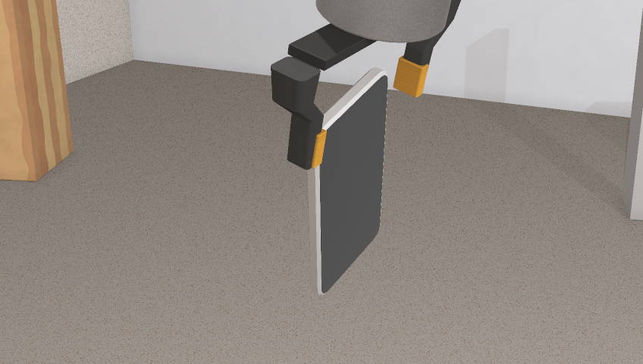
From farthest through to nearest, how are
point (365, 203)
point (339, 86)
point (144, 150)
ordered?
point (339, 86), point (144, 150), point (365, 203)

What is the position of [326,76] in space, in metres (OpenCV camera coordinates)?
(0.019, -0.407, 3.639)

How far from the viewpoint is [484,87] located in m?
3.37

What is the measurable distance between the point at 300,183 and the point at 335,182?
2.12 m

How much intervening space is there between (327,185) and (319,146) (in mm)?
44

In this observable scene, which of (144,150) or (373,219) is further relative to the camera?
(144,150)

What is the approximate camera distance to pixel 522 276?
6.868 ft

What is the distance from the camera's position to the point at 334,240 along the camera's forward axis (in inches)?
21.72

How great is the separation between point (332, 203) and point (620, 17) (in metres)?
2.79

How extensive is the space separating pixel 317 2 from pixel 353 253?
17.9 centimetres

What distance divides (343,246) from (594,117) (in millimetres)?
2782

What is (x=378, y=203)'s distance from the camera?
0.59 metres

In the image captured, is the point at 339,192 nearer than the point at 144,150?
Yes

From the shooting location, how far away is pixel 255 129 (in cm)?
310.7

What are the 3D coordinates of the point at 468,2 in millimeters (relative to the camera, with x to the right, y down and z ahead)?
(514, -629, 3289)

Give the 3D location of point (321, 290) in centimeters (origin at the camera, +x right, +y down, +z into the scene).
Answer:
(0.0, 6.6, 56.9)

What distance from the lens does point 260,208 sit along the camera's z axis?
2.48m

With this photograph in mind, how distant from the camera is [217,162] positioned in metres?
2.81

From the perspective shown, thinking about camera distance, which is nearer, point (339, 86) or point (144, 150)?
point (144, 150)

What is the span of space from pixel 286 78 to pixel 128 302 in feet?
5.42

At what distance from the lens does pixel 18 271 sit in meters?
2.15

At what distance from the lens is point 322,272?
558 mm

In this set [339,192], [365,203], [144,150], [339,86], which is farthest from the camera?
[339,86]
